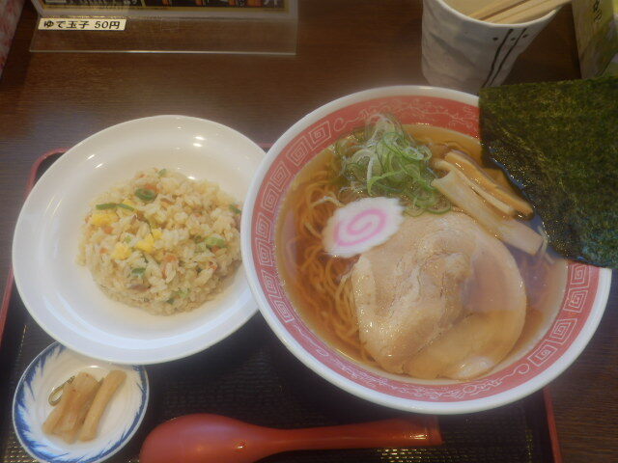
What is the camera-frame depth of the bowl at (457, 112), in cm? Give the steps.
Edges: (307, 113), (527, 396)
Physical size across the view ≈ 23.1 cm
Apparent size = √((527 - 307)² + (396 - 113)²) = 358 px
Focal length ≈ 660 px
Depth = focal length × physical size / apparent size = 660 × 23.1 / 358 = 42.6 cm
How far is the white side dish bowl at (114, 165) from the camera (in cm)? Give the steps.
Edges: (12, 273), (245, 273)
Physical size across the view ≈ 16.3 cm
Apparent size = 245 - 12 = 233 px
Depth = focal length × physical size / apparent size = 660 × 16.3 / 233 = 46.2 cm
